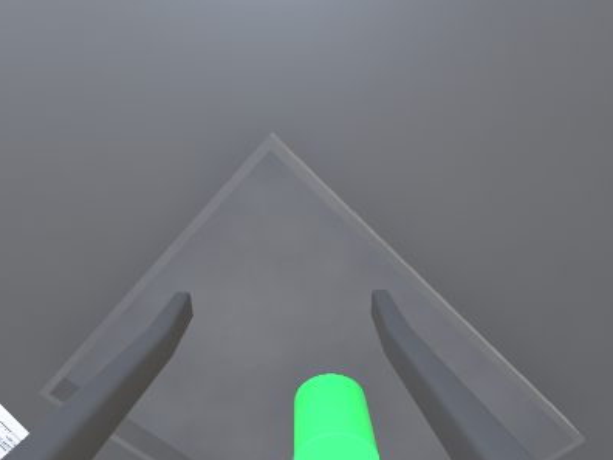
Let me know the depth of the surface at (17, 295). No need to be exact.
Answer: approx. 192 mm
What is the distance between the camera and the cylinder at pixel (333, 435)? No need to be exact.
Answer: approx. 171 mm
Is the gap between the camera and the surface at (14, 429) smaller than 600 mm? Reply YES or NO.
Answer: NO
